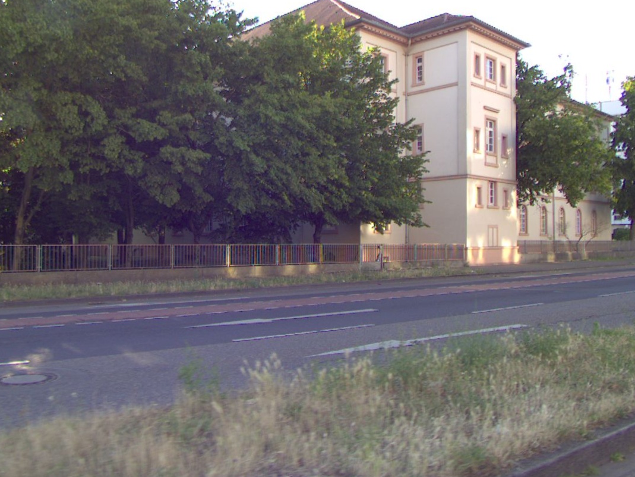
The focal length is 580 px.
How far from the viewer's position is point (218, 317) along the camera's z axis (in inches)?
416

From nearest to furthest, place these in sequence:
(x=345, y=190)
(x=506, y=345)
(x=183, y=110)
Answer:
1. (x=506, y=345)
2. (x=183, y=110)
3. (x=345, y=190)

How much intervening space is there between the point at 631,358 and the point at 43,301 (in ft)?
40.0

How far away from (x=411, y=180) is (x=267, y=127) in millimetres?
12358

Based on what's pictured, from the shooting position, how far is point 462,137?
33.3 metres

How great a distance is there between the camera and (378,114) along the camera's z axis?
2849 centimetres

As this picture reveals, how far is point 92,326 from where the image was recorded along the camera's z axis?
9.29m

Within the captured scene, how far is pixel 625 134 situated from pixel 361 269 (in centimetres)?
4126

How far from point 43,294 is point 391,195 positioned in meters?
16.2

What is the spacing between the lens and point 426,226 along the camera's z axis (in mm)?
34773

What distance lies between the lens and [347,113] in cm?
2426

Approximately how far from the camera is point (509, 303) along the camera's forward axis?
13389 mm

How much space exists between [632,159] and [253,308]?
49.8 meters

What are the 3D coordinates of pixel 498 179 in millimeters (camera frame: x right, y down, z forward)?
(10477, -3313, 36416)

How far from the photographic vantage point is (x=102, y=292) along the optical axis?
596 inches

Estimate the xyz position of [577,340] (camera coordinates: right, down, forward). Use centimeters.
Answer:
(290, 110, 720)

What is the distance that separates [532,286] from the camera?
60.2 ft

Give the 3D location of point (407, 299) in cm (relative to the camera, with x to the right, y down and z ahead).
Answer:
(204, 137, 1422)

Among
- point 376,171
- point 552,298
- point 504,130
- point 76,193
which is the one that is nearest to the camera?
point 552,298

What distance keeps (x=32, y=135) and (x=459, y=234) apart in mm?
24086

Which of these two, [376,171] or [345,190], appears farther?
[376,171]

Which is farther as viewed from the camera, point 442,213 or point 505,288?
point 442,213
